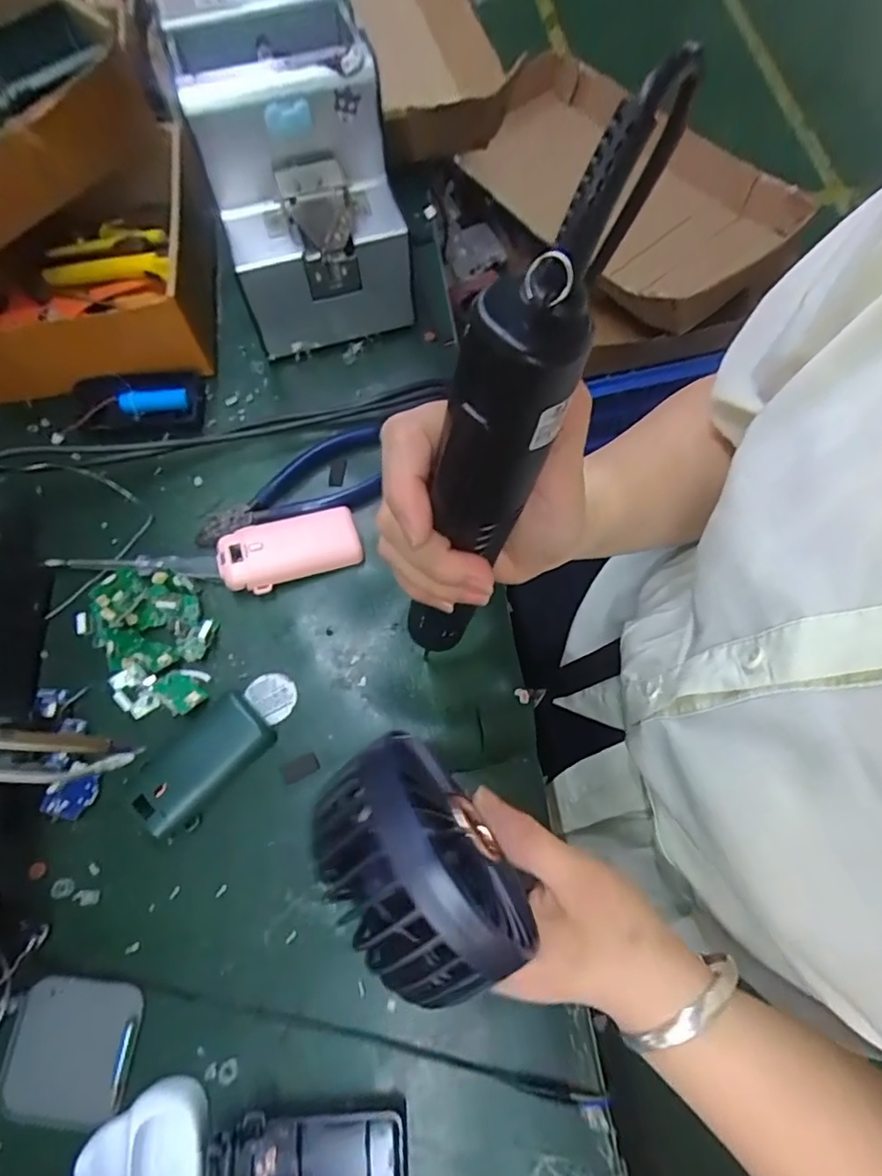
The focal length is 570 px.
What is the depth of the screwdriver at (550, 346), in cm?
19.9
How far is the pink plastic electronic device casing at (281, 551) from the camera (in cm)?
39.5
